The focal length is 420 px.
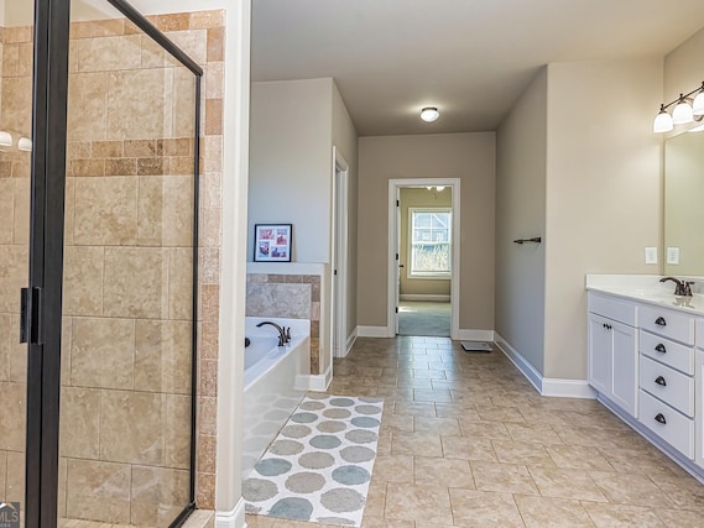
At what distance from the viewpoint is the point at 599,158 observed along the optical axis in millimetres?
3309

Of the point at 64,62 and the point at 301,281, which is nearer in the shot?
the point at 64,62

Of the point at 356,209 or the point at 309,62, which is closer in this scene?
the point at 309,62

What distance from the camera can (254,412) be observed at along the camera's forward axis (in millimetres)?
2134

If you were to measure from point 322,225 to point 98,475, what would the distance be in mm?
2516

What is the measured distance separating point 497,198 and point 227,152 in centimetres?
436

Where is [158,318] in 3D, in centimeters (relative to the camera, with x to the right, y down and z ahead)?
(-74, 21, 159)

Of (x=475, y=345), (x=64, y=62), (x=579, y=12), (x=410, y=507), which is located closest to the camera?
(x=64, y=62)

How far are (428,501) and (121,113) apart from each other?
2.04 meters

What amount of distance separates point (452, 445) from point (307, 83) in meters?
3.08

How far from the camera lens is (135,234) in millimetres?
1563

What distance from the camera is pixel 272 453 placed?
2.33 metres

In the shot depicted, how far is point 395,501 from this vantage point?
1.89m

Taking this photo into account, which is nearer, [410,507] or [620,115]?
[410,507]

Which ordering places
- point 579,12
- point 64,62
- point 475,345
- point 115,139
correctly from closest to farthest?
point 64,62 → point 115,139 → point 579,12 → point 475,345

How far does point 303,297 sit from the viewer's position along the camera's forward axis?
3.42m

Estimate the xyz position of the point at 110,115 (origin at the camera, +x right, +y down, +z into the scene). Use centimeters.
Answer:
(-86, -53, 147)

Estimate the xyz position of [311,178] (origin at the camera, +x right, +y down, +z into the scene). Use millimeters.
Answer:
(-358, -741, 3644)

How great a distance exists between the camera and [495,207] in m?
5.43

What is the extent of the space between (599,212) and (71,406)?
3.55 metres

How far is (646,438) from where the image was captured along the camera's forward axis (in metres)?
2.63

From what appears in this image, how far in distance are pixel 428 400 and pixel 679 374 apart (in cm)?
156

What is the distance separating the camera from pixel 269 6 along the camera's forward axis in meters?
2.57
